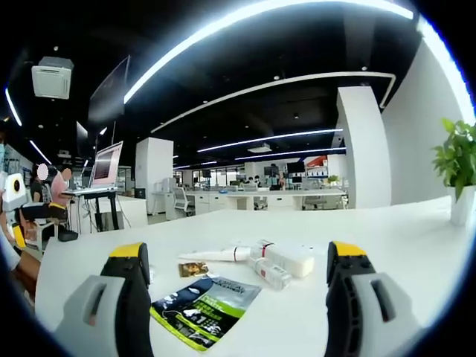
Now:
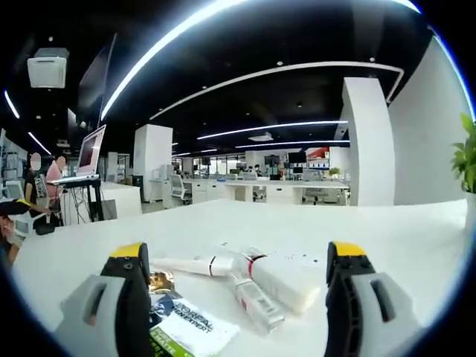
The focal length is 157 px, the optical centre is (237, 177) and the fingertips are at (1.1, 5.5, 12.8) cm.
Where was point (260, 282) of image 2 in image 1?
[271, 260]
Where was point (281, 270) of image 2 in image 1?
[285, 251]
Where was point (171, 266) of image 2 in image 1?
[201, 258]
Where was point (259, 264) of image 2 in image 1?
[269, 249]
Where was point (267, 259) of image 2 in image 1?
[274, 246]
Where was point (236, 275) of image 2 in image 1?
[253, 257]
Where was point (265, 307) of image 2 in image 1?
[278, 270]
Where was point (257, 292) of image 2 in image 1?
[271, 264]
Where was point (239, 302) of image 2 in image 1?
[259, 273]
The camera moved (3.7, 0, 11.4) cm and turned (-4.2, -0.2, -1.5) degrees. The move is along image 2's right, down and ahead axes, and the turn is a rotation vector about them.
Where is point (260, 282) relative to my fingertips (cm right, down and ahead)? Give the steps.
Same point in image 1: (271, 260)
Lens distortion: too large to triangulate
Depth by eye ≈ 20.7 cm
Right of the camera ≈ 3.8 cm
Down from the camera ≈ 16.8 cm
From the fingertips = (right, down, depth) - fingertips = (3.8, 16.8, 20.7) - (1.1, 5.5, 12.8) = (2.7, 11.3, 7.9) cm
Would the fingertips close on that exact spot? no
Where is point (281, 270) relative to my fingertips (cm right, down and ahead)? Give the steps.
Same point in image 1: (285, 251)
Lens distortion: too large to triangulate
Depth by eye ≈ 20.3 cm
Right of the camera ≈ 6.8 cm
Down from the camera ≈ 14.2 cm
From the fingertips = (right, down, depth) - fingertips = (6.8, 14.2, 20.3) - (1.1, 5.5, 12.8) = (5.7, 8.7, 7.5) cm
Would the fingertips close on that exact spot? no
